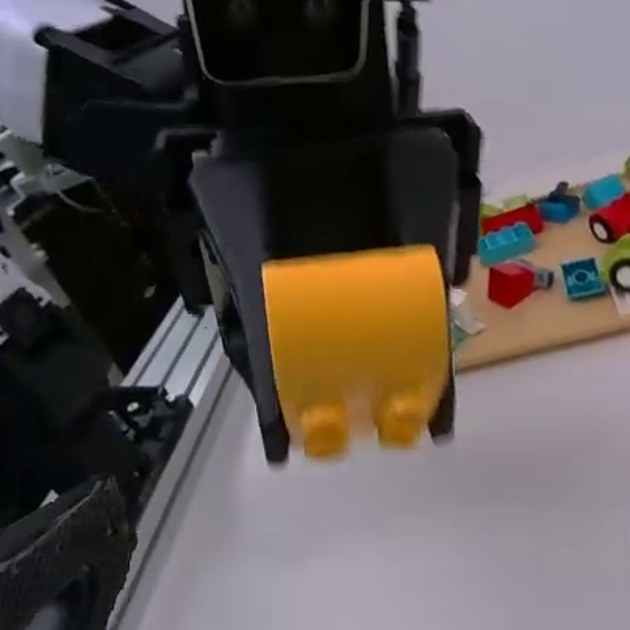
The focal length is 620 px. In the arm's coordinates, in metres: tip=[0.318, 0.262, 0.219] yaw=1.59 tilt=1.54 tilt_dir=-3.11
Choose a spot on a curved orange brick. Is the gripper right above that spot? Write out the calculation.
Curved orange brick: at (357, 322)
Spot straight below the gripper: below the picture
Offset right in the picture ~ 0.001 m
Offset up in the picture ~ 0.029 m
Picture right, in the arm's axes = (cos(yaw), sin(yaw)) = (cos(1.59), sin(1.59)) = (-0.019, 1.000)
Picture up, in the arm's axes = (-sin(yaw), cos(yaw)) = (-1.000, -0.019)
Move = offset right * picture right + offset up * picture up = 0.001 * (-0.019, 1.000) + 0.029 * (-1.000, -0.019) = (-0.029, 0.000) m
New position = tip + move = (0.318, 0.262) + (-0.029, 0.000) = (0.289, 0.262) m
Length of the move = sqrt((-0.029)**2 + 0.000**2) = 0.029 m
Lined up (within 0.02 m)? 0.029 >= 0.02, so no
